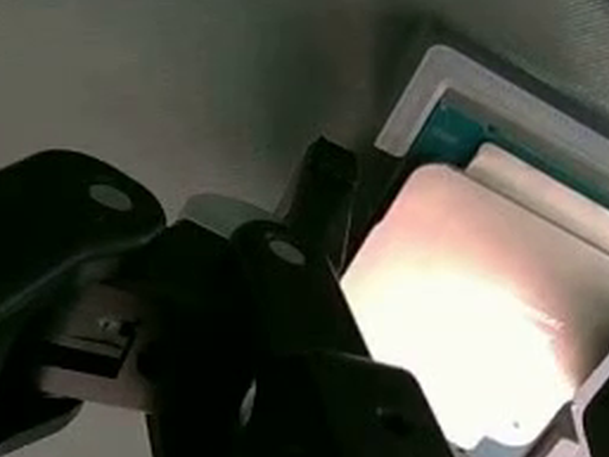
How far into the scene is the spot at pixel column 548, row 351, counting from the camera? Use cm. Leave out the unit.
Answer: 14.6
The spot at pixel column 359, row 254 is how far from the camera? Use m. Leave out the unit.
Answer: 0.142
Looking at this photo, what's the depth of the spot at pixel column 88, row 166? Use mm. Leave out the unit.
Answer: 113
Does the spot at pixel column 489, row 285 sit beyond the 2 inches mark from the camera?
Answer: yes
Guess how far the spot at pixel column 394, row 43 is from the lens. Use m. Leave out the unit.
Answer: 0.143
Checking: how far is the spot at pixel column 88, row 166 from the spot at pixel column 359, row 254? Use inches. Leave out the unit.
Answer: 1.8
